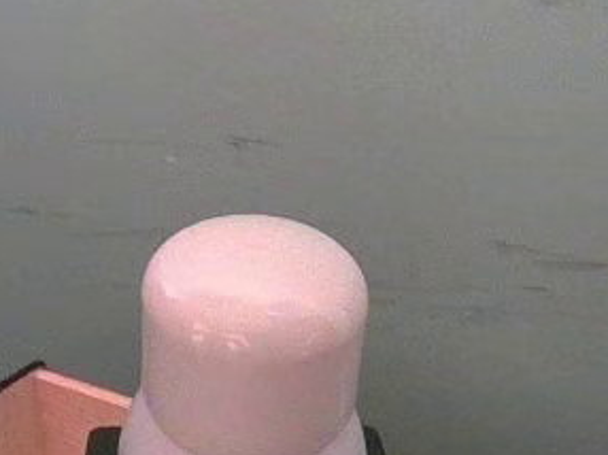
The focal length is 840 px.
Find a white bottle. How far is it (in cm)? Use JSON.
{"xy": [239, 443], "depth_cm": 11.7}
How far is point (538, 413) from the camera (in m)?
0.334
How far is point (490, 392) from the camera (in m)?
0.341
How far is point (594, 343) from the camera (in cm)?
31.5
